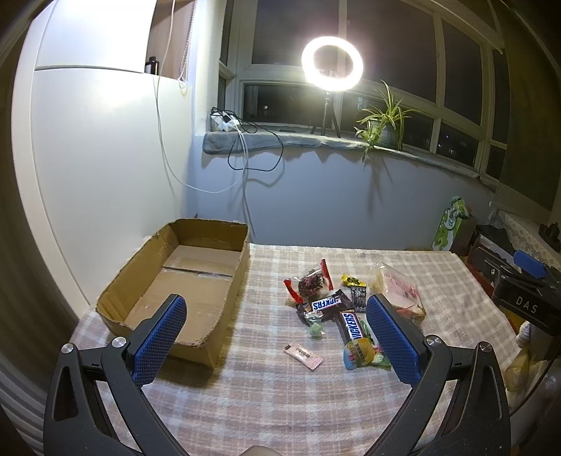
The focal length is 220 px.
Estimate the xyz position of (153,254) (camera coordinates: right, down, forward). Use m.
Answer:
(-0.219, 0.039, 0.339)

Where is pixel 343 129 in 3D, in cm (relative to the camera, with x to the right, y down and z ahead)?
(46.6, -71.9, 132.9)

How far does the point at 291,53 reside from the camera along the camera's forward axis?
1089 millimetres

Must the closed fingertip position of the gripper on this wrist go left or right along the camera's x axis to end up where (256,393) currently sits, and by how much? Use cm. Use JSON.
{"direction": "left", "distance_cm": 2.3}

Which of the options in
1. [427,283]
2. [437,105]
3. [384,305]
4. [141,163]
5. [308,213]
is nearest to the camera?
[384,305]

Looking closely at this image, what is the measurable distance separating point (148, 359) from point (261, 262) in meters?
0.341

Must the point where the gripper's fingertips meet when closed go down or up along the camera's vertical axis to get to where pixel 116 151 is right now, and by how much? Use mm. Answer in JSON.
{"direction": "up", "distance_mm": 197}

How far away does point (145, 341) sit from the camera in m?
0.066

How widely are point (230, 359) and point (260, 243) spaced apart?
27.08 inches

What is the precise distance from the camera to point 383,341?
84 mm

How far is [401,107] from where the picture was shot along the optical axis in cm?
122.1

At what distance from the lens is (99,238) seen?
0.301m

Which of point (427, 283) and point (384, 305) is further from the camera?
point (427, 283)

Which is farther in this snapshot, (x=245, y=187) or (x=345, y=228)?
(x=345, y=228)

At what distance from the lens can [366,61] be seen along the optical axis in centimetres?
108.6

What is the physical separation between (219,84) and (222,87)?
69 millimetres

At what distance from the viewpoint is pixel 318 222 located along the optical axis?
0.858 meters

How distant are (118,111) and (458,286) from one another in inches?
31.59

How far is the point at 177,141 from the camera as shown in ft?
1.936

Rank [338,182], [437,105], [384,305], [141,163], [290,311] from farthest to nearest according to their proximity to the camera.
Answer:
[437,105] → [338,182] → [141,163] → [290,311] → [384,305]

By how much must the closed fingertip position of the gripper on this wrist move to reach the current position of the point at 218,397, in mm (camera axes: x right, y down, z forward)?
(-64, 146, 49)

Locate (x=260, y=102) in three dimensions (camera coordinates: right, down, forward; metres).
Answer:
(-0.111, -0.896, 1.294)

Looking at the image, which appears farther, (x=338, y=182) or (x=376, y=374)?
(x=338, y=182)

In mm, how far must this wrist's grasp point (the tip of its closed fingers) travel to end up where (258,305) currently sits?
199

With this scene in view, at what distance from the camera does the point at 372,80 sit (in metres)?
1.155

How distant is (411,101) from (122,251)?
1.892 metres

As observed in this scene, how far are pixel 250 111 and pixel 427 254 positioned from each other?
1.376 metres
